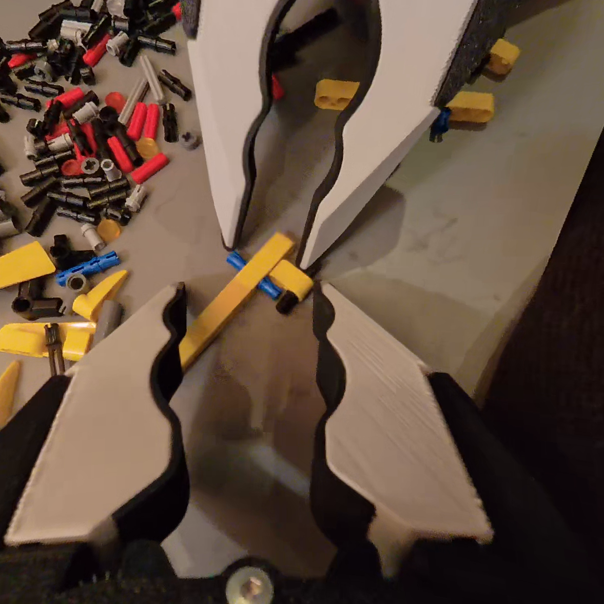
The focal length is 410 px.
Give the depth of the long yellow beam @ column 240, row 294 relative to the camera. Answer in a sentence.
The estimated depth of the long yellow beam @ column 240, row 294 from the camera is 14.8 centimeters.
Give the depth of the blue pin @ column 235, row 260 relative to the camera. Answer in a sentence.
The estimated depth of the blue pin @ column 235, row 260 from the camera is 15.5 centimeters.
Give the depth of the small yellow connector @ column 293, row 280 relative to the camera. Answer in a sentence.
The estimated depth of the small yellow connector @ column 293, row 280 from the camera is 15.1 centimeters.
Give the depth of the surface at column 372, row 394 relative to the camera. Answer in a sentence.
The estimated depth of the surface at column 372, row 394 from the camera is 8.9 centimeters.
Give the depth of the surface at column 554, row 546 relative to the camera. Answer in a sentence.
The estimated depth of the surface at column 554, row 546 from the camera is 6.4 centimeters.
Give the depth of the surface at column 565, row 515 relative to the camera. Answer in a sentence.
The estimated depth of the surface at column 565, row 515 from the camera is 11.6 centimeters.
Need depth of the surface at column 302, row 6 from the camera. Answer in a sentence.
The surface at column 302, row 6 sits 19.8 centimeters from the camera.
